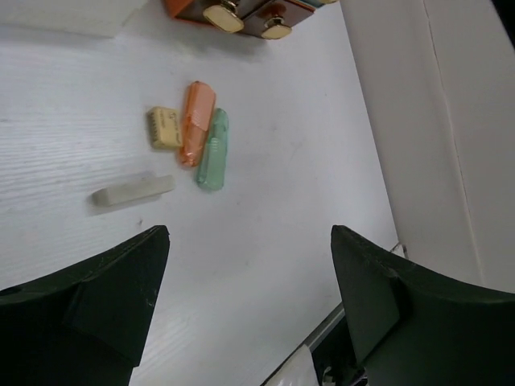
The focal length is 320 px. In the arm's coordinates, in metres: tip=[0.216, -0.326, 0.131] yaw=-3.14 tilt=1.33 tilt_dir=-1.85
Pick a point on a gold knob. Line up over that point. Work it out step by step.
Gold knob: at (276, 30)
Going straight down, the gripper lands at: (127, 254)
Error right in the image ≈ 0.114 m
Error up in the image ≈ 0.258 m
Image right, in the arm's axes = (cos(yaw), sin(yaw)) = (cos(-3.14), sin(-3.14)) = (-1.000, -0.002)
Image up, in the arm's axes = (-sin(yaw), cos(yaw)) = (0.002, -1.000)
Move = error right × image right + error up × image up = 0.114 × (-1.000, -0.002) + 0.258 × (0.002, -1.000) = (-0.113, -0.258) m
Target = tip + move = (0.216, -0.326) + (-0.113, -0.258) = (0.103, -0.584) m
Distance to move = √((-0.113)² + (-0.258)²) = 0.282 m
Lined up to begin with (within 0.02 m)? 0.282 ≥ 0.02, so no
